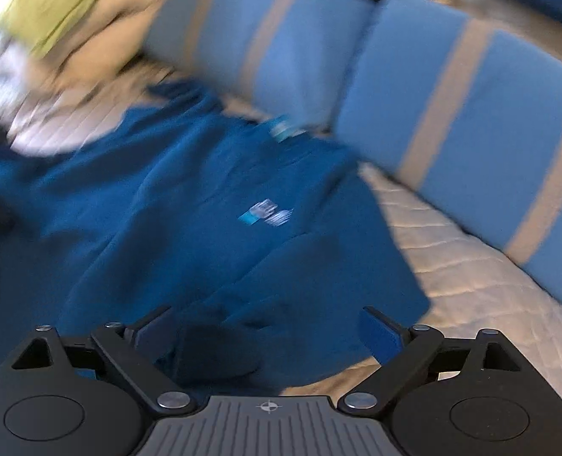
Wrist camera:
> How far does pixel (314,158) lie from the point of view of this shot? Round it.
48 centimeters
> From pixel (519,221), how far is pixel (314,158)? Round it.
33 centimeters
> Does pixel (527,209) fall at a range of less than 22 centimeters from the camera? (yes/no)
No
> What's the depth to pixel (334,13)? Round it.
50 centimeters
> Need the farther of pixel (481,44) and pixel (293,84) from the camera.
Pixel (293,84)
> Which one's further back, pixel (519,221) or pixel (138,279)?
Pixel (519,221)
> Distance of pixel (138,279) relative to pixel (527,209)? Round it.
50 centimeters
